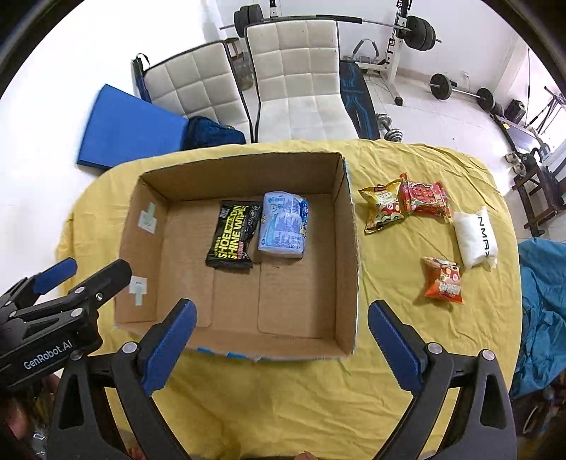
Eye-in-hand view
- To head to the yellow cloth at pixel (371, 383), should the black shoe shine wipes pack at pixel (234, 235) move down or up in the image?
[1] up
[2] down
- [2] down
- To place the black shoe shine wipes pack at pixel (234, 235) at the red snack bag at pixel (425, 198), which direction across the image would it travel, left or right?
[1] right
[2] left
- [1] right
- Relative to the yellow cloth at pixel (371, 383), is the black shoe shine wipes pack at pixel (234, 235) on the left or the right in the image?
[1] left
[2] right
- [1] left
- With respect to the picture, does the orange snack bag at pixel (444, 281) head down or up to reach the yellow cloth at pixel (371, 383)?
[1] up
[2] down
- [2] down
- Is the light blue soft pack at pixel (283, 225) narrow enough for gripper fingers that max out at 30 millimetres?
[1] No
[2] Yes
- [1] No
